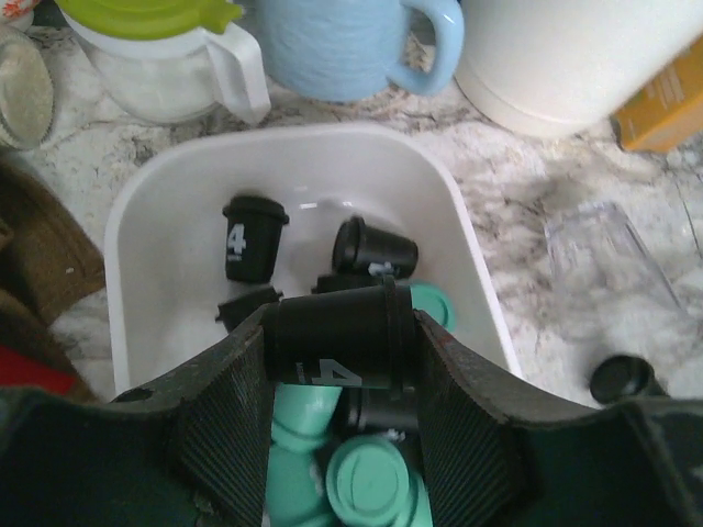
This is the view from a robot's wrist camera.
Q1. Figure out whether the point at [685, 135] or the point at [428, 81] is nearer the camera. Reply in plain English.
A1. Should be the point at [428, 81].

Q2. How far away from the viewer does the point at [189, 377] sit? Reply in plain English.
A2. It's about 0.086 m away.

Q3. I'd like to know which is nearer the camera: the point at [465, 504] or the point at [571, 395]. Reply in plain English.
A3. Should be the point at [465, 504].

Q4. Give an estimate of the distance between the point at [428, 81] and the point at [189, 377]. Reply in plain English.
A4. 0.233 m

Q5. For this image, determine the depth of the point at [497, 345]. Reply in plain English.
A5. I'd say 0.194 m.

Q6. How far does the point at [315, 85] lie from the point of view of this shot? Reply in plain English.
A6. Roughly 0.269 m.

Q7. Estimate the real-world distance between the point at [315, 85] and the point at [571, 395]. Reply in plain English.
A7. 0.248 m or so.

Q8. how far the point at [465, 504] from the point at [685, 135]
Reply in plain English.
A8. It comes to 0.346 m.

